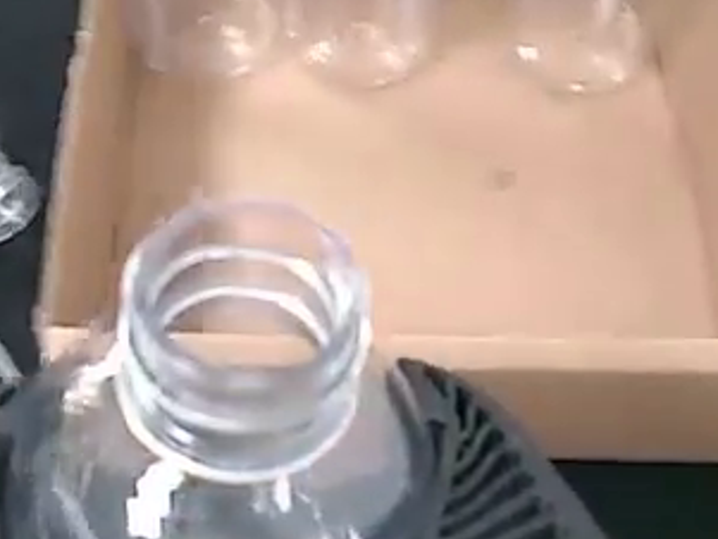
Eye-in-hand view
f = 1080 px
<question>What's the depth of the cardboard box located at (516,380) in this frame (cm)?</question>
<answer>Approximately 20.1 cm.</answer>
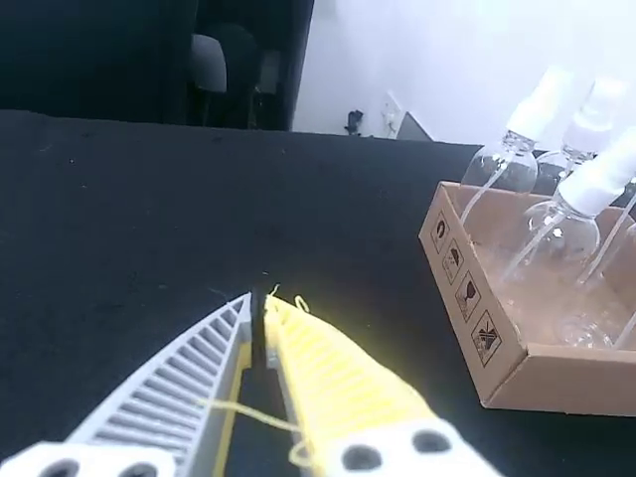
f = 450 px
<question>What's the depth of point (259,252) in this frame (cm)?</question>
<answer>Approximately 32.9 cm.</answer>
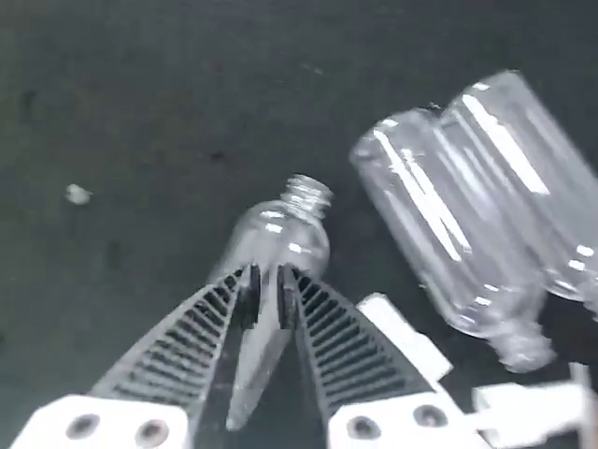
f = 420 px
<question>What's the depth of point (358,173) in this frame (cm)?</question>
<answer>Approximately 21.7 cm.</answer>
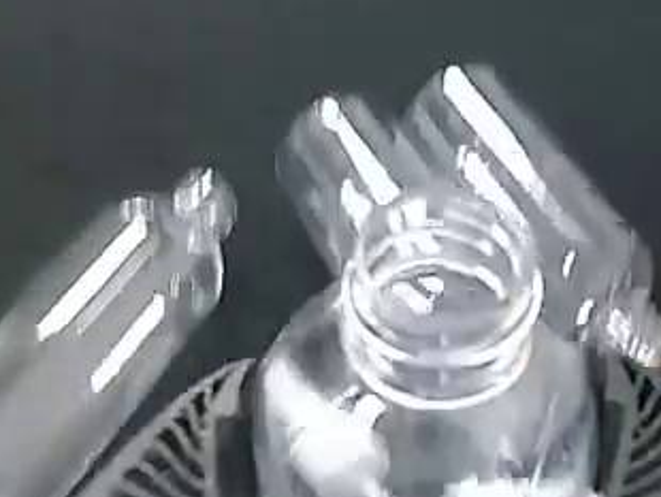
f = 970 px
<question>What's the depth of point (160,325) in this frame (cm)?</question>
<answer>Approximately 28.0 cm.</answer>
